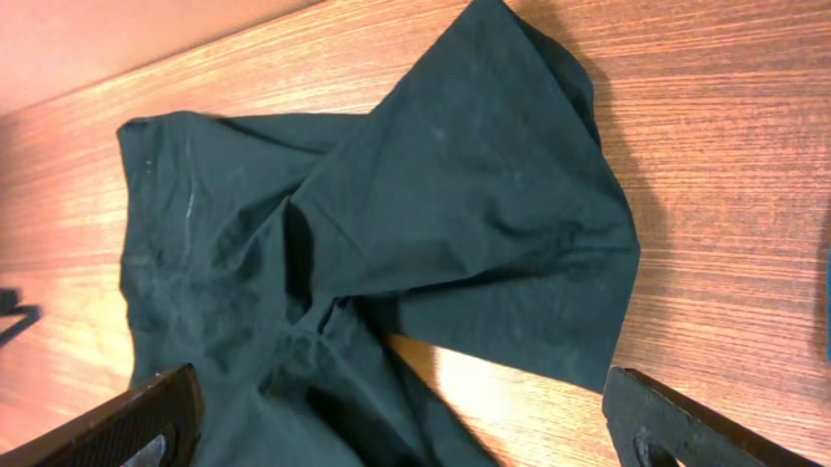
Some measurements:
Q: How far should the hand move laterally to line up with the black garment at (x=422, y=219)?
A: Right: 0.6cm
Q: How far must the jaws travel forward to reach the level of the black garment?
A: 19.7cm
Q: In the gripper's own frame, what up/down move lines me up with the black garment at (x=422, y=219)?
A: Down: 4.2cm
